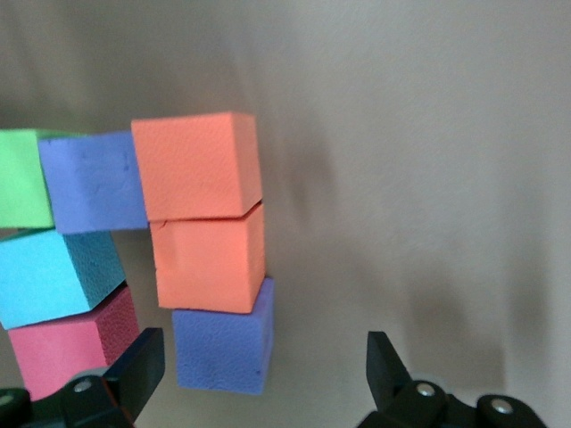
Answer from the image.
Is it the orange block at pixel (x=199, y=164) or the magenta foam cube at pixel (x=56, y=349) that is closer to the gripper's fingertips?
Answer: the orange block
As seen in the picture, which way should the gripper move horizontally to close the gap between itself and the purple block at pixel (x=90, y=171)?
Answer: left
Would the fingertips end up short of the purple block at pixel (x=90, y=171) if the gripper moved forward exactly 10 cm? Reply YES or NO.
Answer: NO
